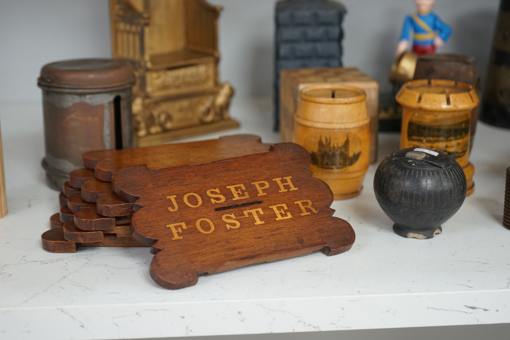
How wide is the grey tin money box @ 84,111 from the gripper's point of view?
Roughly 9.4 cm
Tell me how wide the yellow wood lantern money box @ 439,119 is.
Roughly 7.9 cm
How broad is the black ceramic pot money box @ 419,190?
Roughly 7.1 cm
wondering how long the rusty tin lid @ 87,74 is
Roughly 8.6 cm
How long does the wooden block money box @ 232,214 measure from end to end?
Roughly 16.4 cm
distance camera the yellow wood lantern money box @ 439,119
Roughly 71.8 cm
